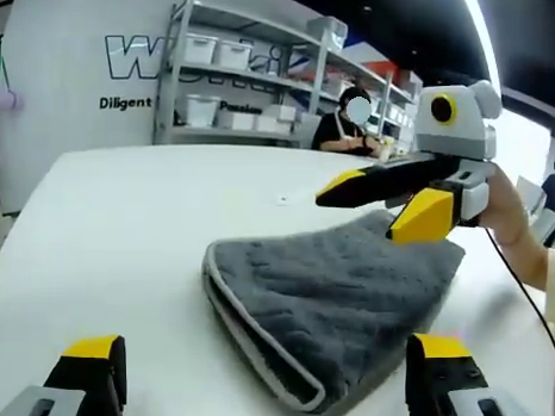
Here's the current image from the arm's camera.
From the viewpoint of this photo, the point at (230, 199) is 17.6 inches away.
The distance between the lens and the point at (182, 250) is 10.8 inches.
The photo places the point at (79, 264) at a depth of 8.0 inches.
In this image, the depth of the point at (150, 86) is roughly 81.8 inches.
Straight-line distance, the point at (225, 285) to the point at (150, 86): 101.8 inches.
